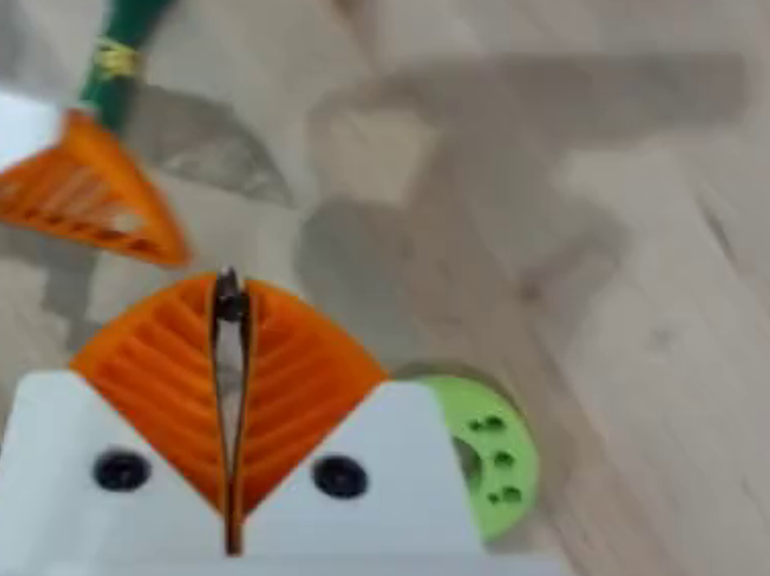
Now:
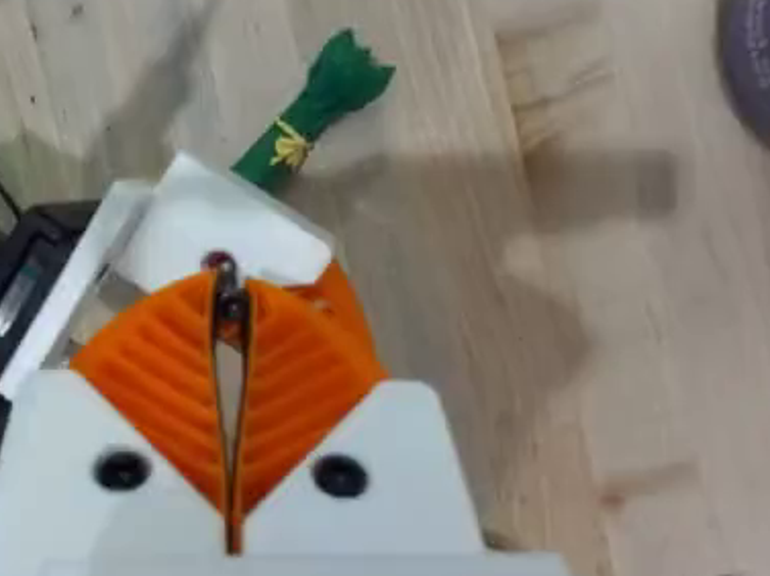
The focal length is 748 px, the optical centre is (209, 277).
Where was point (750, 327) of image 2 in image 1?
[601, 81]
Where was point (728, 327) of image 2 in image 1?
[580, 89]
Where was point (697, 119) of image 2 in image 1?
out of view
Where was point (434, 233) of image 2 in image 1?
[280, 96]
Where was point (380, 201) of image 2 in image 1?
[223, 83]
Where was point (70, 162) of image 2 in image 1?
out of view
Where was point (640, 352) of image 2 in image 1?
[506, 142]
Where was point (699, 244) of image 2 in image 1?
[525, 17]
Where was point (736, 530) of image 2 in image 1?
[654, 283]
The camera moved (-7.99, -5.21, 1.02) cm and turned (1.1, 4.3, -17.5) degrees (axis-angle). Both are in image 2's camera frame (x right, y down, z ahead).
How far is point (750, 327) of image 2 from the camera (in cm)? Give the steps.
In image 1: (601, 81)
Lens distortion: small
With the camera's turn undone = (601, 81) rotated by (-1.1, -4.3, 17.5) degrees = (568, 216)
Disparity in x = 568 - 750 = -182 px
Pixels from centre = 568 - 209 = 359 px
Depth = (focal length * move right - pixels from centre * move ahead) / disparity = (748 * (-7.99) - 359 * 1.02) / (-182) = (-5976.52 - 366.18) / (-182) = -6342.7 / (-182) = 34.9 cm
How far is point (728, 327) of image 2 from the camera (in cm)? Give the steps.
In image 1: (580, 89)
Lens distortion: small
With the camera's turn undone = (580, 89) rotated by (-1.1, -4.3, 17.5) degrees = (547, 217)
Disparity in x = 547 - 728 = -181 px
Pixels from centre = 547 - 209 = 338 px
Depth = (focal length * move right - pixels from centre * move ahead) / disparity = (748 * (-7.99) - 338 * 1.02) / (-181) = (-5976.52 - 344.76) / (-181) = -6321.28 / (-181) = 34.9 cm
